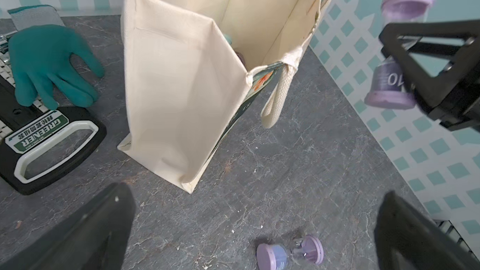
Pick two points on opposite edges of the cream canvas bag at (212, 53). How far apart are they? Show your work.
True size ≈ 14.9 cm
Edges: (123, 15), (288, 87)
Size in the image = √((288 - 123)² + (87 - 15)²) = 180 px
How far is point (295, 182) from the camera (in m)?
0.475
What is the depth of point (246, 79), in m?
0.171
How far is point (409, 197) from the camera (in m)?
0.597
